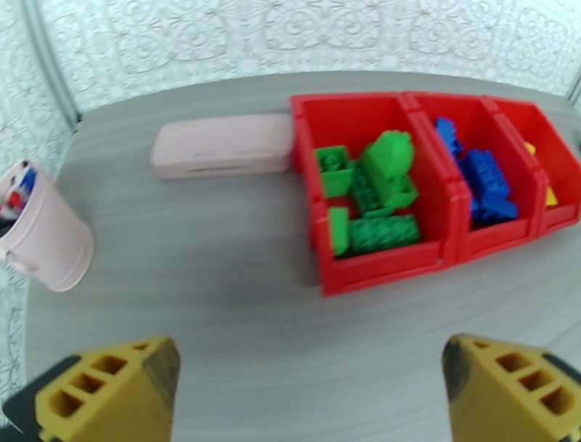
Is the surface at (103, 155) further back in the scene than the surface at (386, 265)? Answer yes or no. Yes
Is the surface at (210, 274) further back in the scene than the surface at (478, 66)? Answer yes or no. No
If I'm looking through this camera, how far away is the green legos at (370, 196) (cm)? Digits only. 28.1
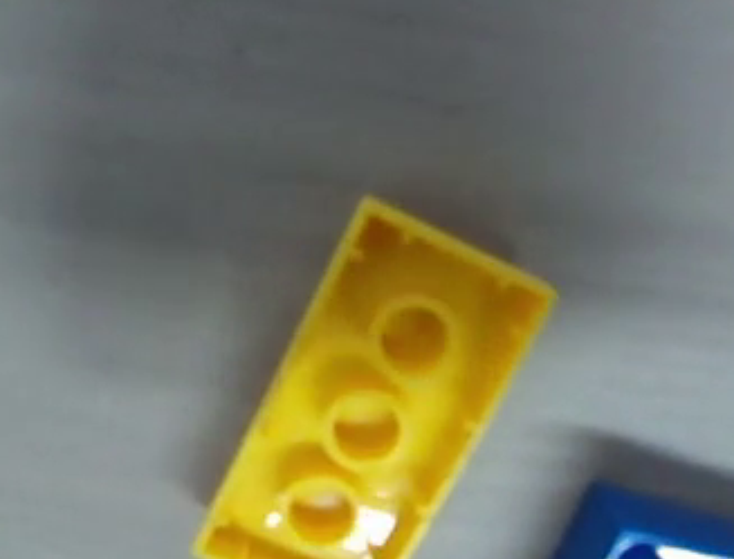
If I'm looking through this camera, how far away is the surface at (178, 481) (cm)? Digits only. 15.7
